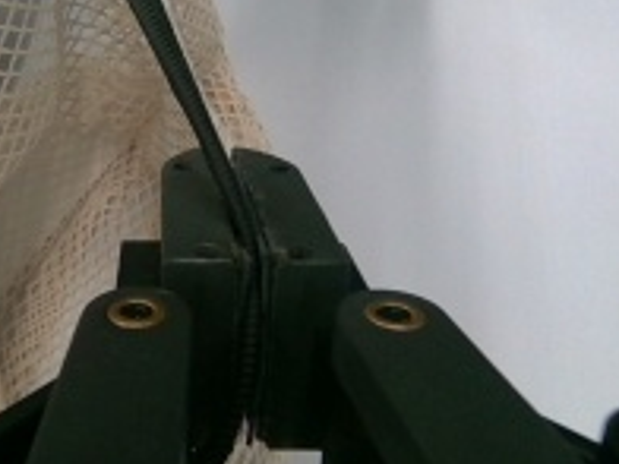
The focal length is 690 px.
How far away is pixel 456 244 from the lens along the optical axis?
0.242 metres

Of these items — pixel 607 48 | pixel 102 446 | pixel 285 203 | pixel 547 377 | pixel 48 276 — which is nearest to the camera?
pixel 102 446

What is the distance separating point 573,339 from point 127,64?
0.539ft

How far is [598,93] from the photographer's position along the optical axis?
0.853 ft

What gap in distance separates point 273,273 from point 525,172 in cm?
18.2

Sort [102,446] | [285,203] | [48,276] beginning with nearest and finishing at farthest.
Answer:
[102,446], [285,203], [48,276]

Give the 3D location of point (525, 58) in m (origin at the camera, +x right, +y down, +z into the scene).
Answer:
(0.078, -0.065, 0.270)

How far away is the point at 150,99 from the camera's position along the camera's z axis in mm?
247

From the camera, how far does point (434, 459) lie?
5.8 cm

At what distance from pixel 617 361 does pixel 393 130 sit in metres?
0.103

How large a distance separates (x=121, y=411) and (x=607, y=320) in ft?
0.639

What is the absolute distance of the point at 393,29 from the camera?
0.287m

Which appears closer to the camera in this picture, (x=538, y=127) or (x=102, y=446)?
(x=102, y=446)

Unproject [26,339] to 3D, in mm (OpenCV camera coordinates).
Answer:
(-101, 39, 235)

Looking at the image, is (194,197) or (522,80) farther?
(522,80)

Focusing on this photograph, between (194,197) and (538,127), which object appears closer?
(194,197)

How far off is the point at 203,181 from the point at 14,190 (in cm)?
14.1

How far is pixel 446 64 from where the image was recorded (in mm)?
274

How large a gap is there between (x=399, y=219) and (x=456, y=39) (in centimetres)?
8.1

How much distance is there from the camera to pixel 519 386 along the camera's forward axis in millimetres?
220

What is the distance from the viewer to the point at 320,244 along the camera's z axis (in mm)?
92

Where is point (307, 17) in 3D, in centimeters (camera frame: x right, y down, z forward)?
(-0.1, -9.3, 29.7)

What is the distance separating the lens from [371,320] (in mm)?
79
